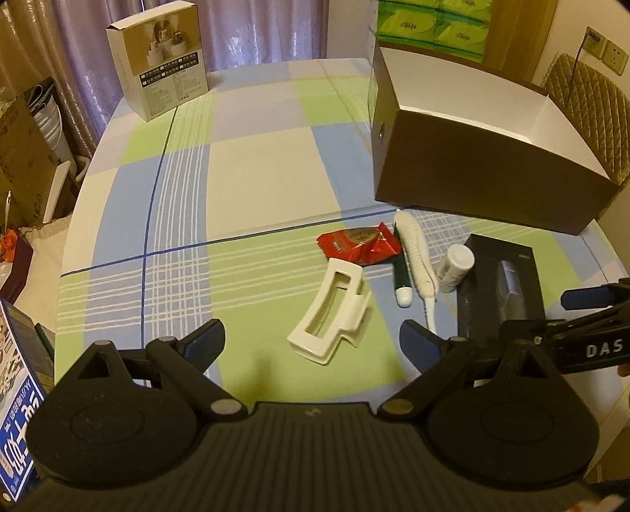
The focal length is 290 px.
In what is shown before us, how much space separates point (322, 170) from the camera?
0.35 m

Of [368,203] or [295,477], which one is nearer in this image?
[295,477]

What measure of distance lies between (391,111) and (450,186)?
0.335 feet

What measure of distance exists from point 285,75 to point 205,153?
26.9 centimetres

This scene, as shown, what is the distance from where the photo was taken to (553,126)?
35.9cm

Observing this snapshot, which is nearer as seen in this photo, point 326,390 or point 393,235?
point 326,390

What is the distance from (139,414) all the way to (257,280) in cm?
21.6

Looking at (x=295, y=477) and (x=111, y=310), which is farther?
(x=111, y=310)

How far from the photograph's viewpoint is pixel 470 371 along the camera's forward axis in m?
0.08

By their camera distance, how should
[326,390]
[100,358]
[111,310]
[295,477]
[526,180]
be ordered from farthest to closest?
1. [526,180]
2. [111,310]
3. [326,390]
4. [100,358]
5. [295,477]

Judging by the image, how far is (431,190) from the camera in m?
0.30

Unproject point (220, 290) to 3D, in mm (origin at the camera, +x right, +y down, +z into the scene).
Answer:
(-89, 33, 258)

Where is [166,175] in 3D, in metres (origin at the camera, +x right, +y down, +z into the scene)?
(-0.196, -0.100, 0.334)

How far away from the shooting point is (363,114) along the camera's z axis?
0.42 m

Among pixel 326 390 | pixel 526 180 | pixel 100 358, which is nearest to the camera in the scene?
pixel 100 358

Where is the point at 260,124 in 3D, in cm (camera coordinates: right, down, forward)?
(-8.4, -19.0, 39.8)

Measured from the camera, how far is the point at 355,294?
0.23 m

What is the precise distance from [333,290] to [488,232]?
212 millimetres

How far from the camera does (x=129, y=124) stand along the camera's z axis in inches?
15.75

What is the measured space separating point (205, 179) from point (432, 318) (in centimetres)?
29.4

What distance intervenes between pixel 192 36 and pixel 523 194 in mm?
528

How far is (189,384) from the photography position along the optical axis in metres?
0.07

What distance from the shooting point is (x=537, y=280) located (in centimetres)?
22.6
